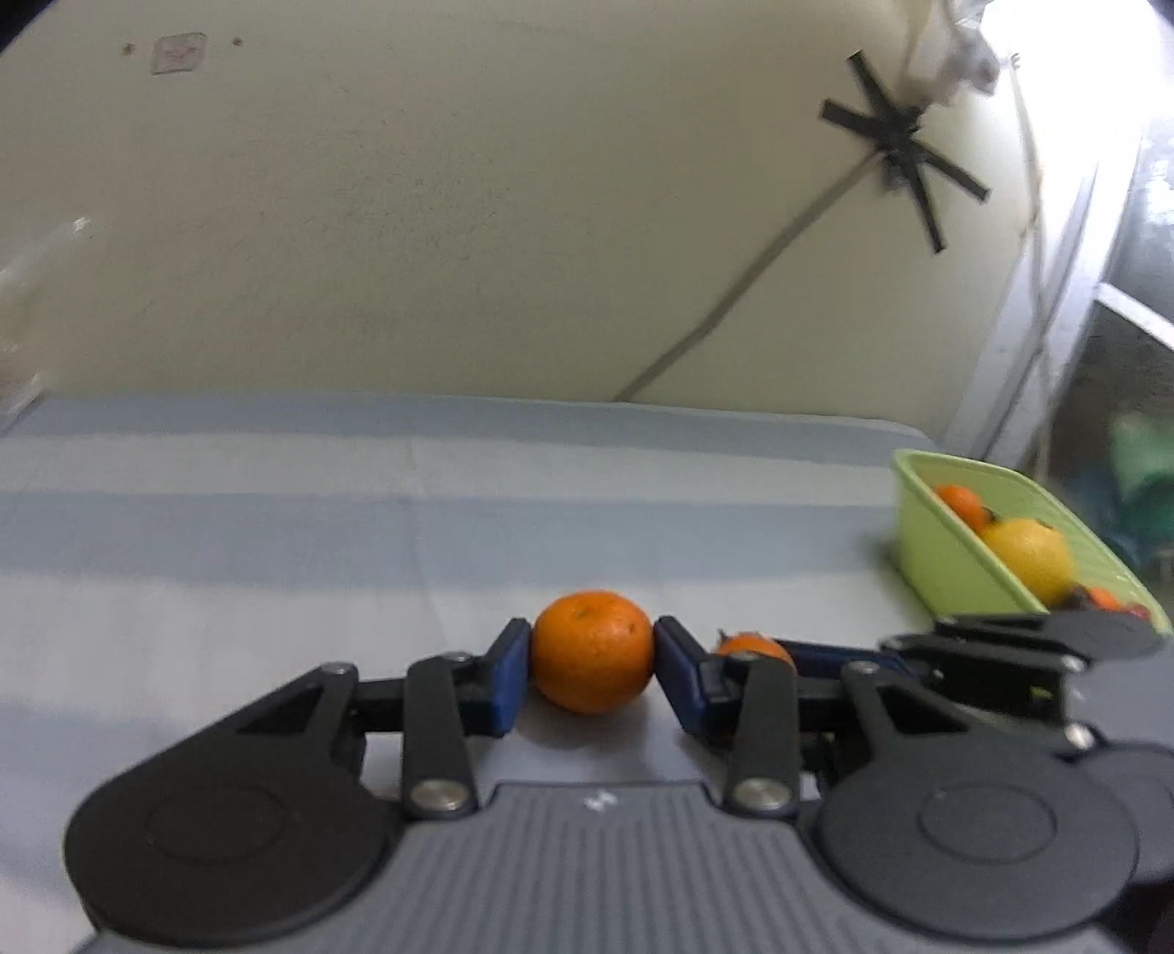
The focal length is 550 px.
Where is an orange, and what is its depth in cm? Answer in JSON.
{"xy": [591, 652], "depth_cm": 13.1}
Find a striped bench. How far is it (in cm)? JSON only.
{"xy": [221, 558], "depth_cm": 17.0}
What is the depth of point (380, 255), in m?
0.275
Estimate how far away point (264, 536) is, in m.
0.187
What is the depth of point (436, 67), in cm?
21.8
